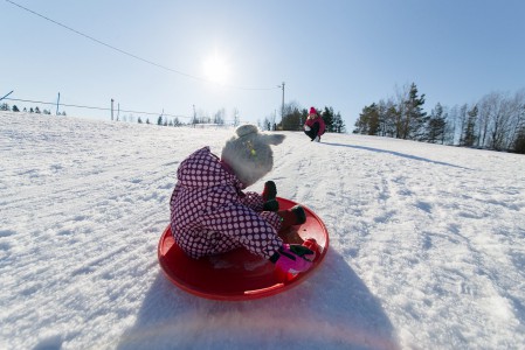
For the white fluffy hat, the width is 0.21 metres.
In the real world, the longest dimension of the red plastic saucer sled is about 0.60 metres.
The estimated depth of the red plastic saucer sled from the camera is 1.34 metres.
